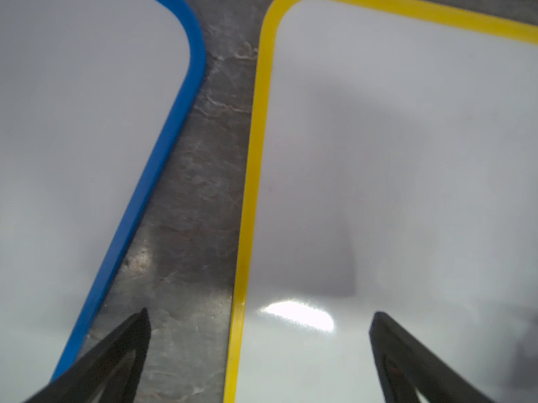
Operator: left or right of the gripper, the board near x=399, y=175?
Robot: From the hand's current position, the board near x=399, y=175 is to the right.
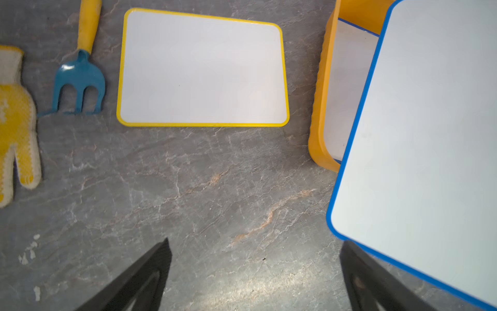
Operator: left or right of the gripper, the yellow board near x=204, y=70?
Robot: From the hand's current position, the yellow board is to the left.
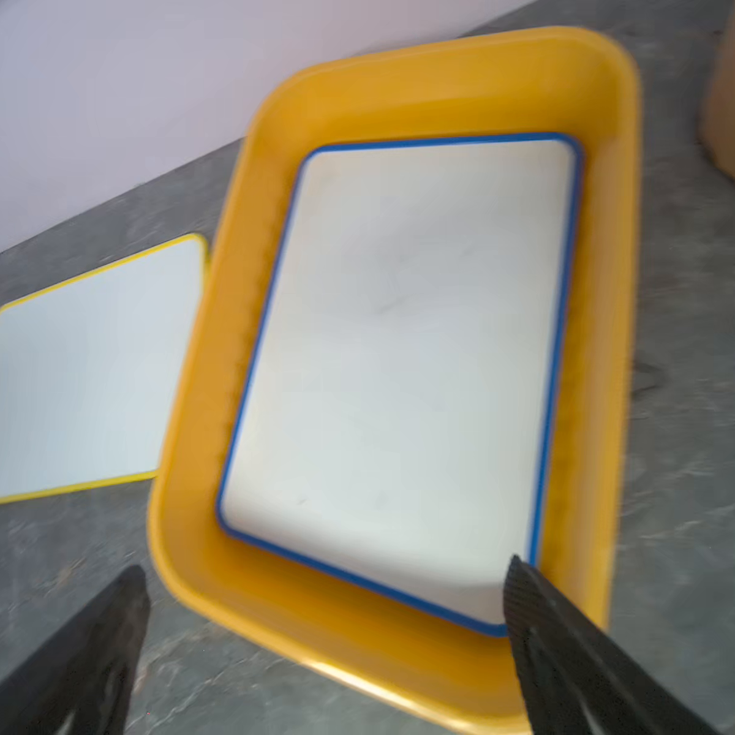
Operator: left or right of the gripper, the blue-rimmed whiteboard near x=400, y=381?
Robot: From the hand's current position, the blue-rimmed whiteboard near x=400, y=381 is to the right.
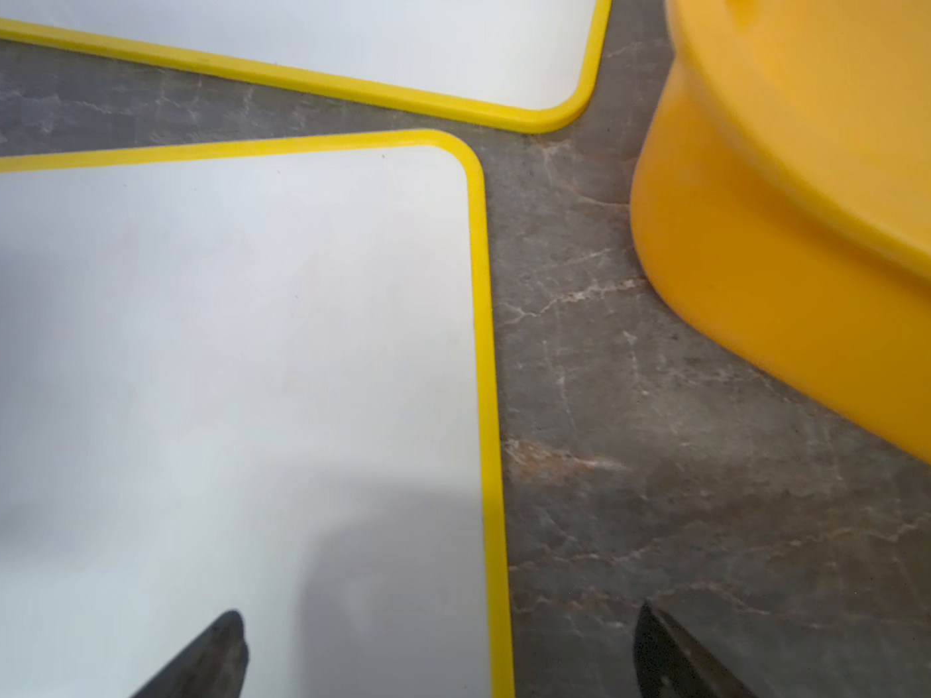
Operator: left or right of the gripper, the yellow-orange storage box near x=865, y=205?
Robot: From the hand's current position, the yellow-orange storage box near x=865, y=205 is to the right.
